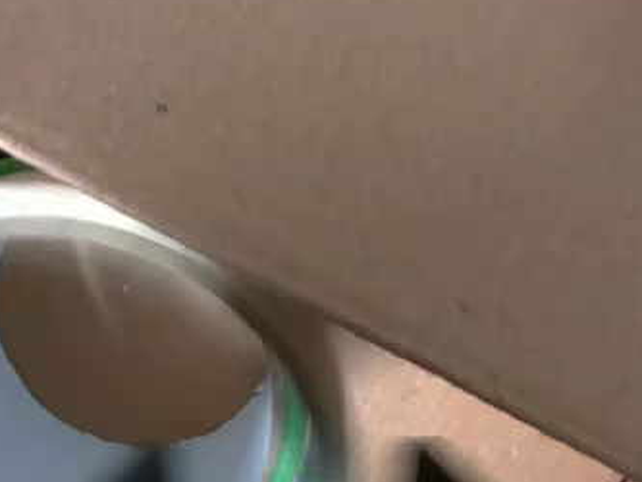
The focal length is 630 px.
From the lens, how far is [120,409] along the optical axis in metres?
0.17

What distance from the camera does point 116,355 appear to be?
0.534ft

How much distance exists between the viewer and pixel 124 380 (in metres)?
0.16

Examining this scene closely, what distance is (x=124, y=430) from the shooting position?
6.57 inches

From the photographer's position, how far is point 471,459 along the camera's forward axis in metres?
0.17

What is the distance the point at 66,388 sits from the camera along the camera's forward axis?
0.538 ft

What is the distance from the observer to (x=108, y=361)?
16.3 cm

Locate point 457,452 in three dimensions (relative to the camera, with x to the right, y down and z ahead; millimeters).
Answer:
(37, 57, 170)

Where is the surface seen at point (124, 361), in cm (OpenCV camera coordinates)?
(-5.2, 3.2, 16.3)

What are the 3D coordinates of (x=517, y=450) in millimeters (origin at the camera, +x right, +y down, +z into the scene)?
(53, 57, 170)

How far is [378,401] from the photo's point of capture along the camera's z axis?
167 mm

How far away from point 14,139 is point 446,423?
0.14 m

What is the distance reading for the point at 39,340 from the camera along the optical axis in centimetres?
16.1
